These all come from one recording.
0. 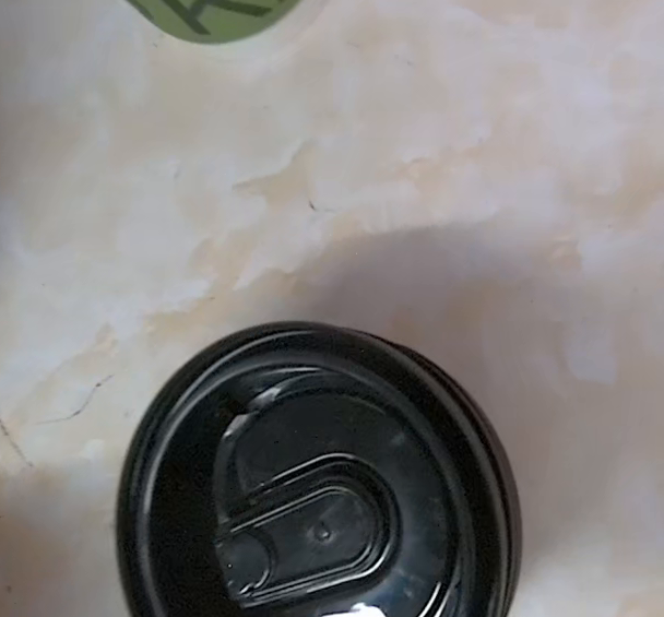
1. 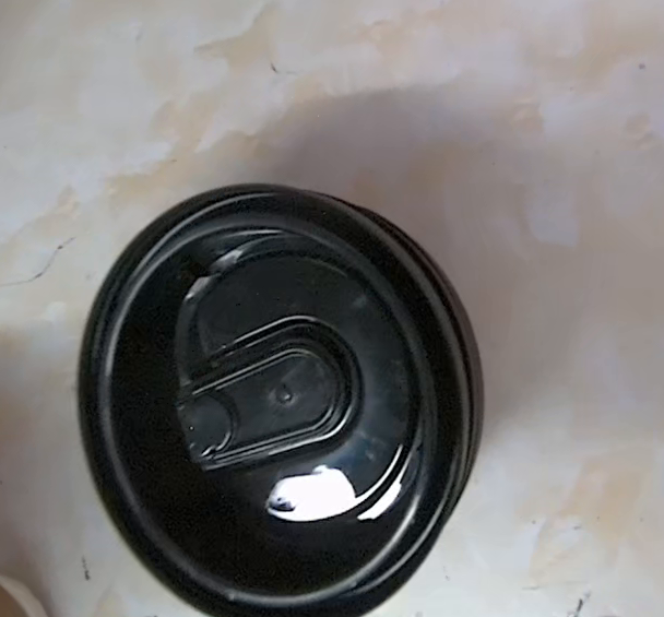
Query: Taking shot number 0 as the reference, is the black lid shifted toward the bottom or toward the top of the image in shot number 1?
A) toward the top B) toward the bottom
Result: A
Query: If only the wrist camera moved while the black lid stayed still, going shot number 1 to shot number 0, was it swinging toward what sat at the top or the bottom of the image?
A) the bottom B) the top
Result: B
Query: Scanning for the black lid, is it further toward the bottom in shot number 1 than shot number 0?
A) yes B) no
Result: B
